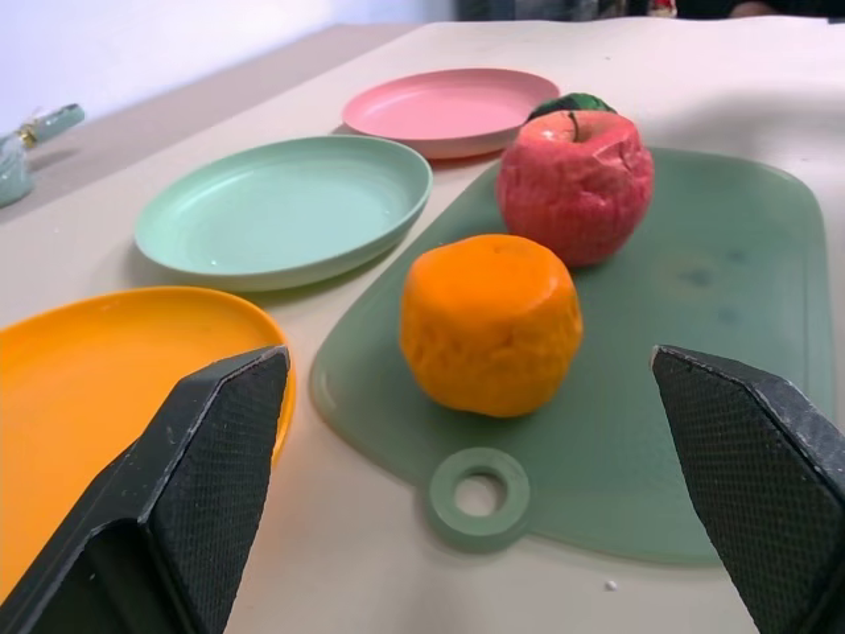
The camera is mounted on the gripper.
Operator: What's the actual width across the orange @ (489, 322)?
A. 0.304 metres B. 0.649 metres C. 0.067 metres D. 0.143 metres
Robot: C. 0.067 metres
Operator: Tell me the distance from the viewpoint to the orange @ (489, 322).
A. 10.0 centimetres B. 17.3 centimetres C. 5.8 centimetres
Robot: B. 17.3 centimetres
